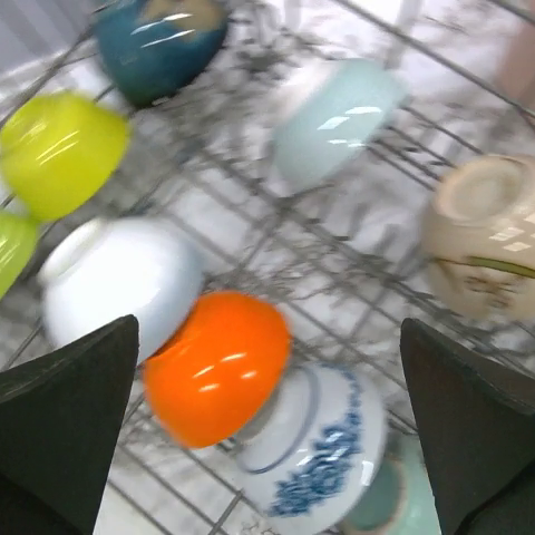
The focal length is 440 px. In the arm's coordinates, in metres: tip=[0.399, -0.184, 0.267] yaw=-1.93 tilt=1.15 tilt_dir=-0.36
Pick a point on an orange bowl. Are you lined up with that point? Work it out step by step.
Orange bowl: pixel (214, 373)
Where the gripper would land, going straight down: (277, 359)
Error right in the image: about -0.038 m
Error up in the image: about -0.010 m
Image right, in the arm's axes = (cos(yaw), sin(yaw)) = (cos(-1.93), sin(-1.93)) = (-0.352, -0.936)
Image up, in the arm's axes = (-sin(yaw), cos(yaw)) = (0.936, -0.352)
Move = error right * image right + error up * image up = -0.038 * (-0.352, -0.936) + (-0.010) * (0.936, -0.352) = (0.004, 0.039) m
Goal = tip + move = (0.399, -0.184) + (0.004, 0.039) = (0.403, -0.145) m
Distance to move = sqrt(0.004^2 + 0.039^2) = 0.039 m
Lined up (within 0.02 m)? 0.039 >= 0.02, so no
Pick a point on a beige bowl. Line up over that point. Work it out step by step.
Beige bowl: pixel (514, 233)
Where the gripper would land, going straight down: (277, 359)
Error right in the image: about 0.136 m
Error up in the image: about 0.066 m
Image right, in the arm's axes = (cos(yaw), sin(yaw)) = (cos(-1.93), sin(-1.93)) = (-0.352, -0.936)
Image up, in the arm's axes = (-sin(yaw), cos(yaw)) = (0.936, -0.352)
Move = error right * image right + error up * image up = 0.136 * (-0.352, -0.936) + 0.066 * (0.936, -0.352) = (0.014, -0.151) m
Goal = tip + move = (0.399, -0.184) + (0.014, -0.151) = (0.413, -0.335) m
Distance to move = sqrt(0.014^2 + (-0.151)^2) = 0.152 m
Lined up before the move (within 0.02 m)? 0.152 >= 0.02, so no
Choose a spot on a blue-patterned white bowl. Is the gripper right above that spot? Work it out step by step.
Blue-patterned white bowl: pixel (309, 465)
Where the gripper would land, going straight down: (277, 359)
Error right in the image: about 0.019 m
Error up in the image: about -0.061 m
Image right, in the arm's axes = (cos(yaw), sin(yaw)) = (cos(-1.93), sin(-1.93)) = (-0.352, -0.936)
Image up, in the arm's axes = (-sin(yaw), cos(yaw)) = (0.936, -0.352)
Move = error right * image right + error up * image up = 0.019 * (-0.352, -0.936) + (-0.061) * (0.936, -0.352) = (-0.064, 0.004) m
Goal = tip + move = (0.399, -0.184) + (-0.064, 0.004) = (0.335, -0.180) m
Distance to move = sqrt((-0.064)^2 + 0.004^2) = 0.064 m
Lined up (within 0.02 m)? 0.064 >= 0.02, so no
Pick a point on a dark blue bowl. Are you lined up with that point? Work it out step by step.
Dark blue bowl: pixel (157, 44)
Where the gripper would land, going straight down: (277, 359)
Error right in the image: about -0.090 m
Error up in the image: about 0.227 m
Image right, in the arm's axes = (cos(yaw), sin(yaw)) = (cos(-1.93), sin(-1.93)) = (-0.352, -0.936)
Image up, in the arm's axes = (-sin(yaw), cos(yaw)) = (0.936, -0.352)
Move = error right * image right + error up * image up = -0.090 * (-0.352, -0.936) + 0.227 * (0.936, -0.352) = (0.244, 0.004) m
Goal = tip + move = (0.399, -0.184) + (0.244, 0.004) = (0.643, -0.180) m
Distance to move = sqrt(0.244^2 + 0.004^2) = 0.244 m
Lined up (within 0.02 m)? 0.244 >= 0.02, so no
